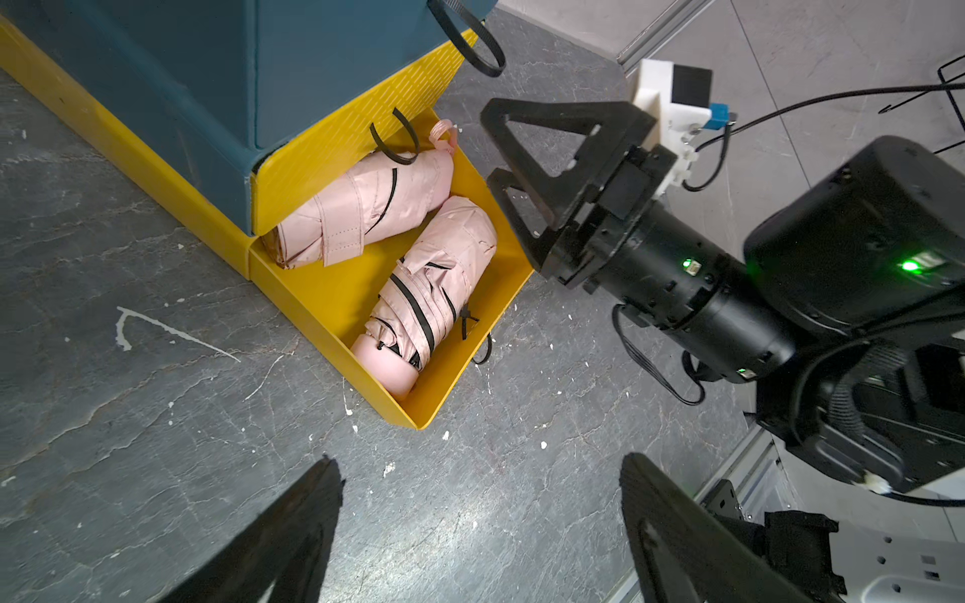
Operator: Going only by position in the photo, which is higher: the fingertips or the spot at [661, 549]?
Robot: the fingertips
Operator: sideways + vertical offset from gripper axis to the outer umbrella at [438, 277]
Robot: left by 3.4 cm / down by 2.8 cm
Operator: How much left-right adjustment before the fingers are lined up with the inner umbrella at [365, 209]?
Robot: left by 7.9 cm
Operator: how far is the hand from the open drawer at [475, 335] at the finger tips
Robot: about 17.7 cm
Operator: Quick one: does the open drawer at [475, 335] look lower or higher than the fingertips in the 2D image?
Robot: higher
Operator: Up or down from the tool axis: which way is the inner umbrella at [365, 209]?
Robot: up
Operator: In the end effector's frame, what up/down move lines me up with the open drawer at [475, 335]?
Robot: down by 6.6 cm
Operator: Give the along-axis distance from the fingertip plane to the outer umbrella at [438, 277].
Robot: about 18.4 cm
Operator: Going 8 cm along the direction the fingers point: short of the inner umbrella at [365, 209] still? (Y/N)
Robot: Y
